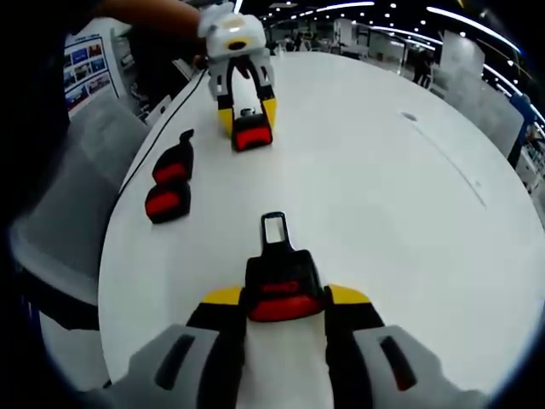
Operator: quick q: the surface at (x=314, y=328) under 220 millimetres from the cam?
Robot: Yes
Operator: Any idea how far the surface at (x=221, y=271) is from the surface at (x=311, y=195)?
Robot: ~111 millimetres
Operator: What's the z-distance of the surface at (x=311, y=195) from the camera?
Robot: ~179 millimetres
